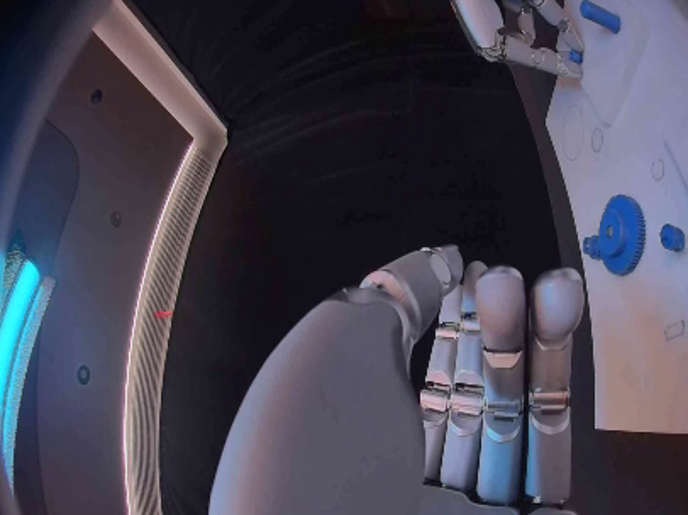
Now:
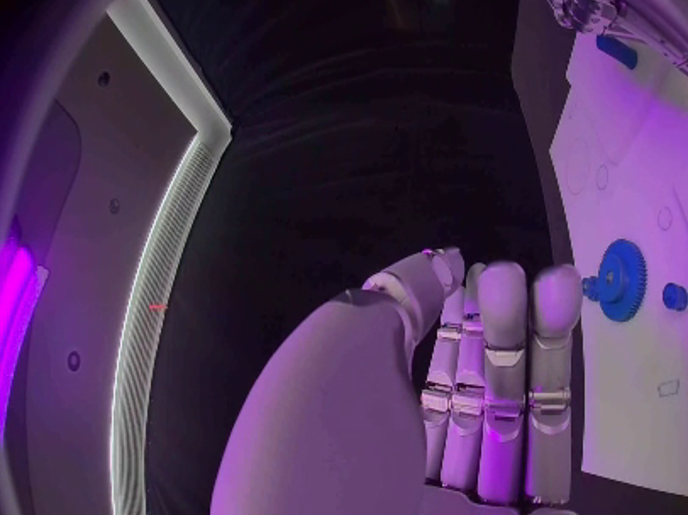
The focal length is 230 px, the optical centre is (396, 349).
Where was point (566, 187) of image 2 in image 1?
[563, 154]
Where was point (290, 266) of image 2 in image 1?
[294, 261]
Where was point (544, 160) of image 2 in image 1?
[541, 132]
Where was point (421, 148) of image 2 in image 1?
[417, 133]
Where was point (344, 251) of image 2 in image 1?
[347, 241]
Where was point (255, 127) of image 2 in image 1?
[250, 129]
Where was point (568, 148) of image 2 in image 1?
[563, 117]
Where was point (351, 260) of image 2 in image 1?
[354, 248]
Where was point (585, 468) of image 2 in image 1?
[597, 425]
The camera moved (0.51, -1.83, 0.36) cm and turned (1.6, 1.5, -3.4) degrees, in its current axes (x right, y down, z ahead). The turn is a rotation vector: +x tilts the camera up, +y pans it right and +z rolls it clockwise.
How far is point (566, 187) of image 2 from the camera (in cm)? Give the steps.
In image 1: (563, 154)
Lens distortion: too large to triangulate
Depth ≈ 23.7 cm
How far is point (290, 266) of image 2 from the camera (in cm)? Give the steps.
In image 1: (294, 261)
Lens distortion: too large to triangulate
Depth ≈ 76.3 cm
